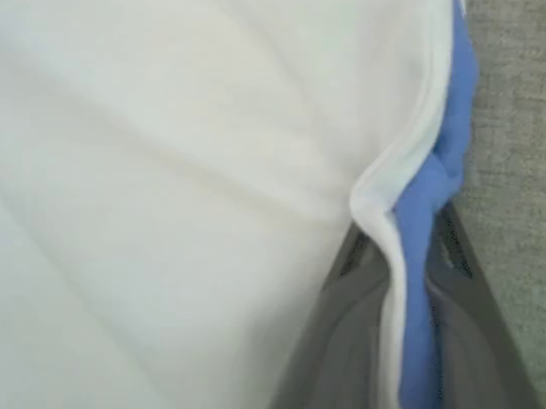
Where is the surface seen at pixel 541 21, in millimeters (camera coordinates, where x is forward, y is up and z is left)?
(78, 32, -47)

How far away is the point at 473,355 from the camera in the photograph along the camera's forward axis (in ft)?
0.211

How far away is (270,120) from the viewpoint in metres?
0.102

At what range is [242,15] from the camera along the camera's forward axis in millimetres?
105

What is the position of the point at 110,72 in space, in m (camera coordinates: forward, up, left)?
(0.117, 0.029, 0.035)

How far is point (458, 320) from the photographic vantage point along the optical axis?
68mm

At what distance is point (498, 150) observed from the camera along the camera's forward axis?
0.082 m

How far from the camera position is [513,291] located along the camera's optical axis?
8.3cm

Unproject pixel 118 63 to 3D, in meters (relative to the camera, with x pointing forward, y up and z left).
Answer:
(0.117, 0.031, 0.033)

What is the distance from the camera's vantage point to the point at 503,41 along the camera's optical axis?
0.264 feet

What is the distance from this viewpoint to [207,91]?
0.109 metres

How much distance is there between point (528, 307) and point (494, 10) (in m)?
0.054

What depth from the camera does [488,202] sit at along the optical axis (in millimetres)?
84
